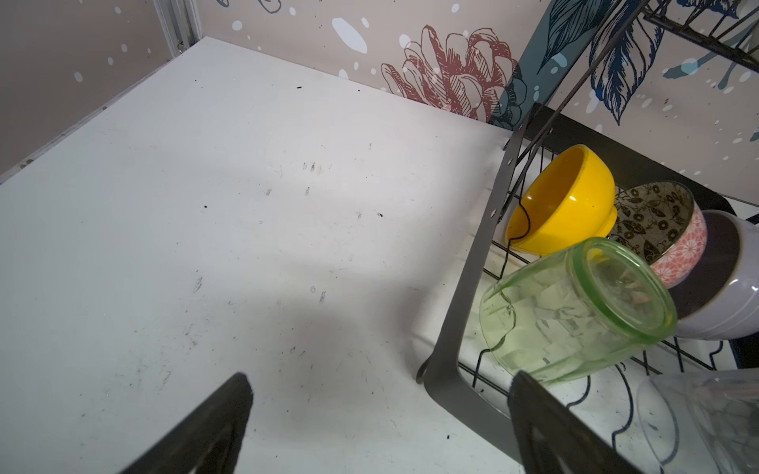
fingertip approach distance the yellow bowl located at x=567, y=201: 14.7 cm
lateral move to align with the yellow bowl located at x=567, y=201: right: 16.2 cm
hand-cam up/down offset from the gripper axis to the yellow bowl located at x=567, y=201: up: 0.8 cm
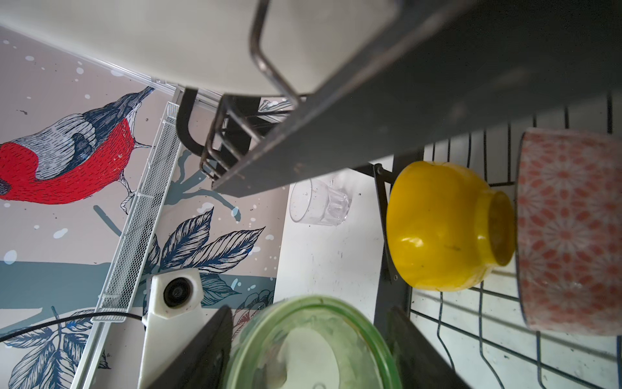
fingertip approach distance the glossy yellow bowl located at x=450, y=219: 6.6 cm
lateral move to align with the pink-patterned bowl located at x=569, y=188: right: 11.8 cm
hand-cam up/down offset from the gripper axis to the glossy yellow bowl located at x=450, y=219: up: 0.2 cm
